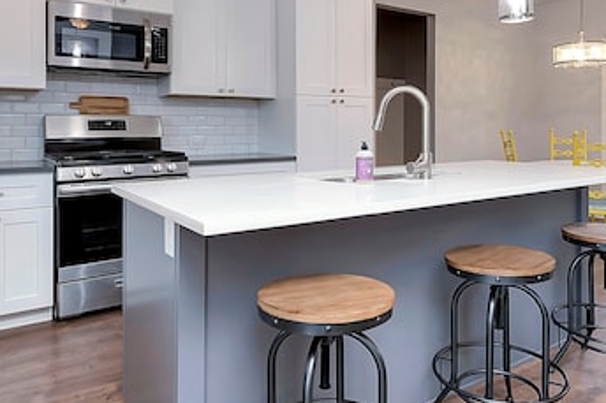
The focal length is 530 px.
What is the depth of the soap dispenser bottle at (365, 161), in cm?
217.4
